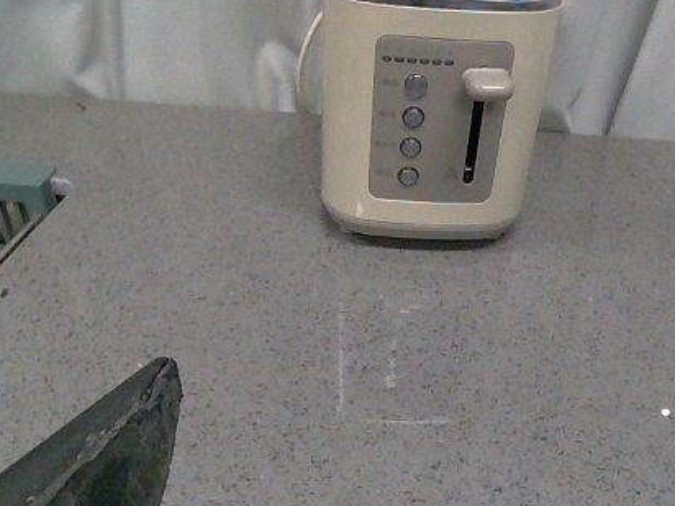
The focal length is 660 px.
**Let me know the depth of point x=61, y=167. I need it in meters.**
I'd estimate 0.601 metres.

**Please report the distance between the lens and point x=523, y=28. I need it in meters.**
Its depth is about 0.396 metres.

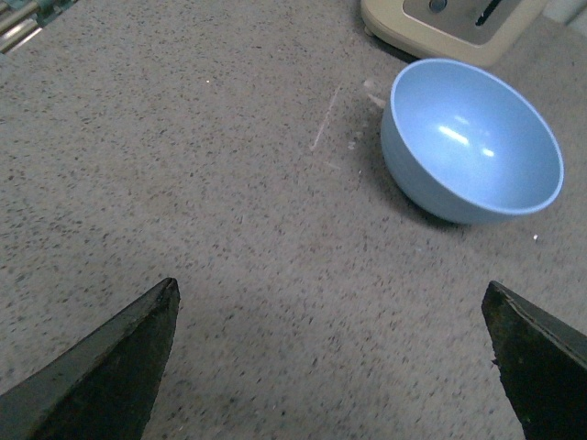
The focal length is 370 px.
**Let me know the depth of point x=302, y=43. I need it in meters.**
I'd estimate 0.341 metres.

**Please report the distance between the lens and point x=524, y=349. I need it in meters.**
Its depth is about 0.084 metres.

